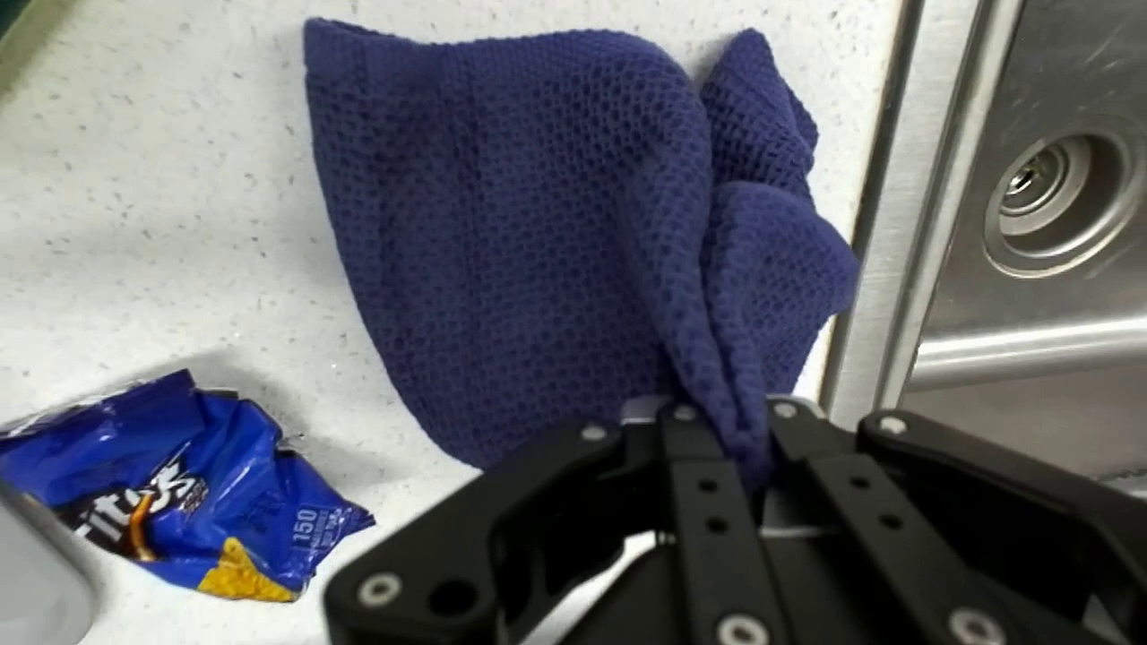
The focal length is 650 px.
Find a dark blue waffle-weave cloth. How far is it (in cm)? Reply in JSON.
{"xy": [538, 225], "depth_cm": 18.6}
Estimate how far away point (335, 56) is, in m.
0.19
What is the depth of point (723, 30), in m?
0.23
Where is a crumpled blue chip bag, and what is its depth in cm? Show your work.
Pixel: (214, 492)
Edges: (56, 413), (329, 553)
Size in pixels = √((329 − 56)² + (553 − 413)²) = 307 px
Actual size ≈ 11.0 cm
Distance = focal length × actual size ÷ size in pixels = 650 × 11.0 ÷ 307 = 23.3 cm
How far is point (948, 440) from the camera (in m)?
0.11
